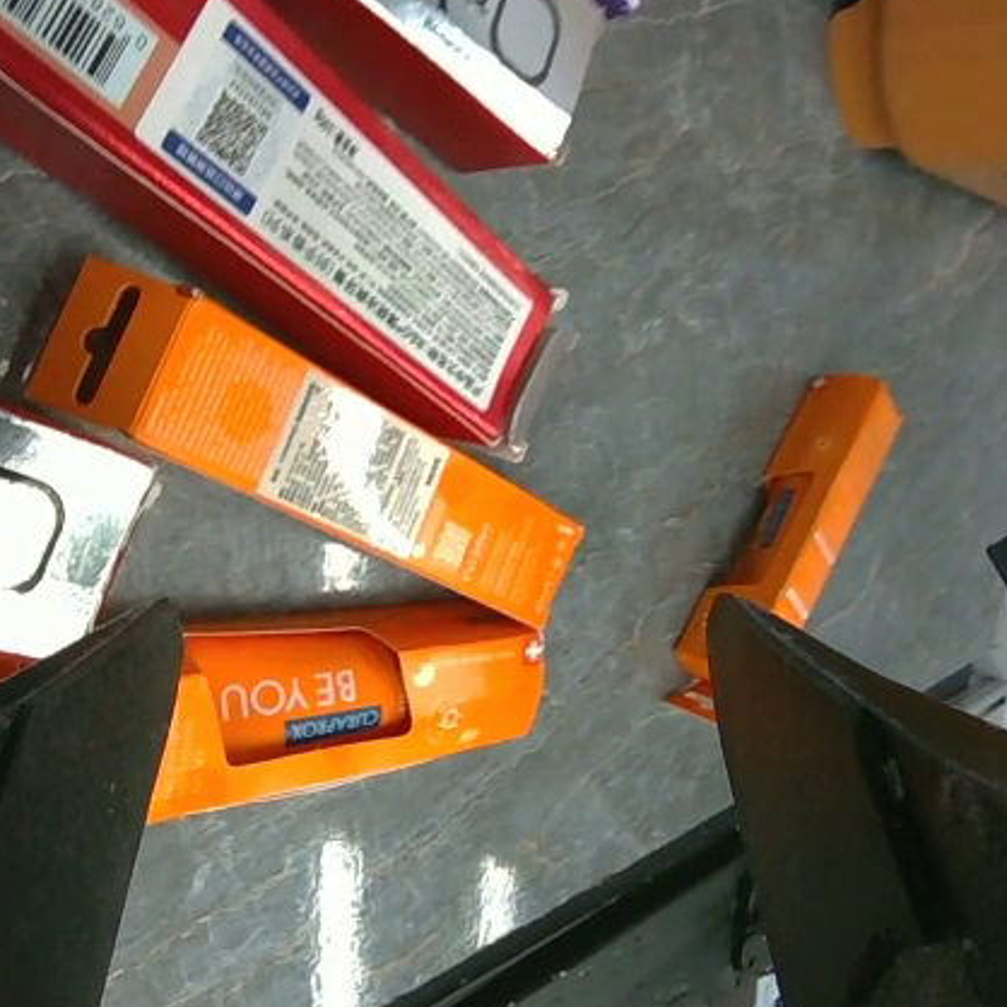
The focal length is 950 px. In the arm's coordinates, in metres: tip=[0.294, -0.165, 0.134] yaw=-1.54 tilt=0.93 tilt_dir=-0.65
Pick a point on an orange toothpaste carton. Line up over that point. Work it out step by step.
Orange toothpaste carton: at (145, 357)
Where the gripper would land: (126, 503)
Gap right in the picture ≈ -0.006 m (measured in the arm's xy plane; from this camera angle, the point appears right of the landing spot)
Gap up in the picture ≈ 0.038 m
Picture right, in the arm's axes = (cos(yaw), sin(yaw)) = (cos(-1.54), sin(-1.54)) = (0.031, -1.000)
Picture up, in the arm's axes = (-sin(yaw), cos(yaw)) = (1.000, 0.031)
Move = gap right · picture right + gap up · picture up = -0.006 · (0.031, -1.000) + 0.038 · (1.000, 0.031) = (0.038, 0.007) m
New position = tip + move = (0.294, -0.165) + (0.038, 0.007) = (0.332, -0.158) m
Length of the move = √(0.038² + 0.007²) = 0.039 m
Lined up before moving (within 0.02 m)? 0.039 ≥ 0.02, so no
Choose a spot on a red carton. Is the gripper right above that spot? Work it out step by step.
Red carton: at (109, 46)
Where the gripper would land: (126, 503)
Gap right in the picture ≈ -0.015 m
Gap up in the picture ≈ 0.100 m
Picture right, in the arm's axes = (cos(yaw), sin(yaw)) = (cos(-1.54), sin(-1.54)) = (0.031, -1.000)
Picture up, in the arm's axes = (-sin(yaw), cos(yaw)) = (1.000, 0.031)
Move = gap right · picture right + gap up · picture up = -0.015 · (0.031, -1.000) + 0.100 · (1.000, 0.031) = (0.100, 0.018) m
New position = tip + move = (0.294, -0.165) + (0.100, 0.018) = (0.394, -0.147) m
Length of the move = √(0.100² + 0.018²) = 0.102 m
Lined up (within 0.02 m)? 0.102 ≥ 0.02, so no
